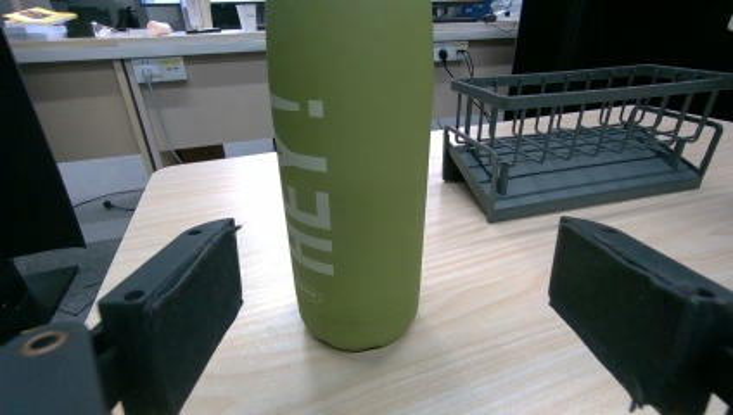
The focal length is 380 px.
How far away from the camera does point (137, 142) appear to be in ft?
4.738

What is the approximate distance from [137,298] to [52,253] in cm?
182.9

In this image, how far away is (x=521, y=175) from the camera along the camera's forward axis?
34.5 cm

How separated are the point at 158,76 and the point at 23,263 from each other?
0.862 metres

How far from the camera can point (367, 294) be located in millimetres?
180

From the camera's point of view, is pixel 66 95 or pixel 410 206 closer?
pixel 410 206

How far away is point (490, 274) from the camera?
25.8 centimetres

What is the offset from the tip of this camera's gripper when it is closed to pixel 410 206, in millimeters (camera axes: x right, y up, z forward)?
(10, 8, 56)

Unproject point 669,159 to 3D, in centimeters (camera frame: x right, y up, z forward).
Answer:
(30.5, 4.8, 37.4)

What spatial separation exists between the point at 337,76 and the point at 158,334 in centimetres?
10.1

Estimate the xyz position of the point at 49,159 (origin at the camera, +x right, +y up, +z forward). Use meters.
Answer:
(-0.886, 0.134, 1.039)

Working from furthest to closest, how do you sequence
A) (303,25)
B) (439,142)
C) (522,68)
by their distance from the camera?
(522,68) → (439,142) → (303,25)

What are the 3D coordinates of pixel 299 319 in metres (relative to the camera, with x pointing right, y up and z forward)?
(-0.040, -0.067, 0.226)

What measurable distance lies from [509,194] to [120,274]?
314mm

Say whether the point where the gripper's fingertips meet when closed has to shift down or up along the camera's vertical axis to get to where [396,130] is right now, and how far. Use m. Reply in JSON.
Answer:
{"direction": "up", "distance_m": 0.038}

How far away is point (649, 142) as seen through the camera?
0.372 meters

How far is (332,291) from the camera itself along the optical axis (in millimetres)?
179

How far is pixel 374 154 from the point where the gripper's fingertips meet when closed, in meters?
0.045

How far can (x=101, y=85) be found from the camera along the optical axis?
132.2 cm

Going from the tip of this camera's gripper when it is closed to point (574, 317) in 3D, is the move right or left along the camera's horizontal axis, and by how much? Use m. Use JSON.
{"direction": "right", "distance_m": 0.039}

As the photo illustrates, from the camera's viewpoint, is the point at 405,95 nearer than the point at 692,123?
Yes

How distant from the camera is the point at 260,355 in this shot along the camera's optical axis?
0.662 ft

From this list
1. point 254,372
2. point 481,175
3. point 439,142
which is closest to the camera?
point 254,372

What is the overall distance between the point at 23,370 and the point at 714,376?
104 mm

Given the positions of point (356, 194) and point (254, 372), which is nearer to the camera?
point (356, 194)

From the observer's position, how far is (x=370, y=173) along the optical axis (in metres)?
0.151

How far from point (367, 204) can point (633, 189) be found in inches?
12.48
